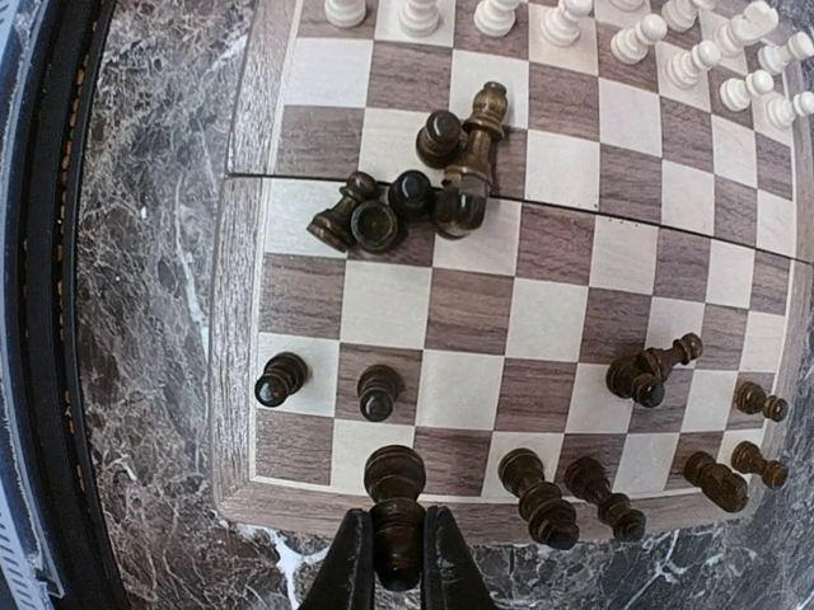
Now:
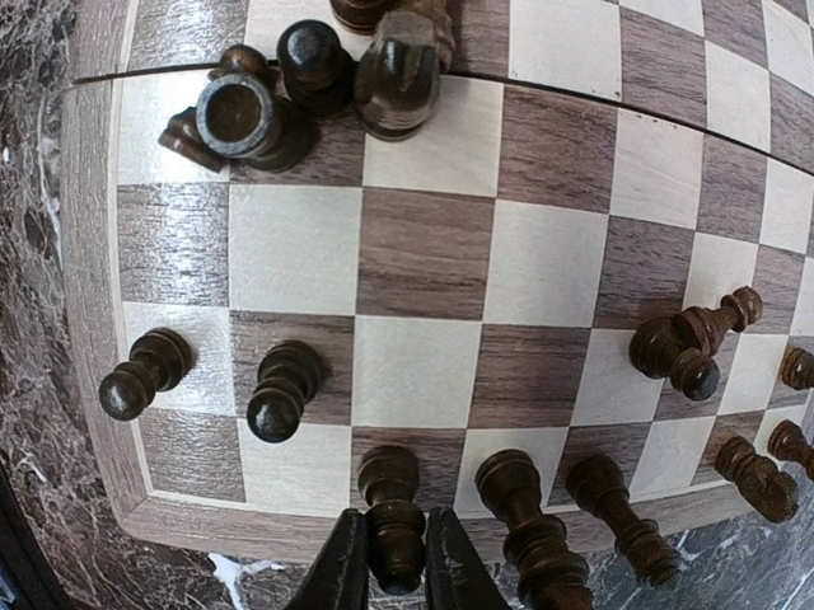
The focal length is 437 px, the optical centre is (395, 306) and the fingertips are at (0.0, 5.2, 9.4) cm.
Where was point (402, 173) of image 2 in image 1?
[457, 260]
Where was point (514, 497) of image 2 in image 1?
[524, 478]
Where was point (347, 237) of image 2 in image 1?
[421, 298]
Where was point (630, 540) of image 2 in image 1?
[607, 507]
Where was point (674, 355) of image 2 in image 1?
[633, 378]
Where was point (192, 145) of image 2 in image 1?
[333, 235]
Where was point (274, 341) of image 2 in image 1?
[368, 364]
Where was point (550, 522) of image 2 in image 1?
[547, 486]
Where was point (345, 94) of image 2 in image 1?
[426, 209]
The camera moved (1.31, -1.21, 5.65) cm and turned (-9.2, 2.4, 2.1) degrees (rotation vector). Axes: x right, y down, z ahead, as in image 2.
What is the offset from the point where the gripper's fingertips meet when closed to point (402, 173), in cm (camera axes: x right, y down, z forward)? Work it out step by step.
Match in image 1: (457, 260)
Lens distortion: small
Without the rotation = (457, 260) rotated by (9.2, -2.4, -2.1) degrees = (437, 186)
Shift in x = 437 - 402 = 35 px
Pixels from centre = 437 - 395 = 42 px
Depth = (focal length * move right - pixels from centre * move ahead) / shift = (437 * 1.31 - 42 * 5.65) / 35 = (572.47 - 237.3) / 35 = 335.17 / 35 = 9.6 cm
Right of the camera = (x - centre x) * depth / focal length = (402 - 395) * 9.6 / 437 = 0.2 cm
Down from the camera = (y - centre y) * depth / focal length = (173 - 306) * 9.6 / 437 = -2.9 cm
Offset = (right, down, depth) - fingertips = (0.2, -2.9, 9.6) - (0.0, 5.2, 9.4) = (0.2, -8.1, 0.2) cm
Between the fingers? no
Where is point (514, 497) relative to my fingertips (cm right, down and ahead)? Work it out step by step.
Match in image 1: (524, 478)
Lens distortion: large, but it mostly cancels out here
Without the rotation = (524, 478) rotated by (9.2, -2.4, -2.1) degrees = (503, 396)
Shift in y = 396 - 497 = -101 px
Pixels from centre = 396 - 306 = 90 px
Depth = (focal length * move down - pixels from centre * move ahead) / shift = (437 * (-1.21) - 90 * 5.65) / (-101) = (-528.77 - 508.5) / (-101) = -1037.27 / (-101) = 10.3 cm
Right of the camera ≈ 3.1 cm
Down from the camera ≈ 5.0 cm
Offset = (right, down, depth) - fingertips = (3.1, 5.0, 10.3) - (0.0, 5.2, 9.4) = (3.1, -0.2, 0.9) cm
Between the fingers? maybe
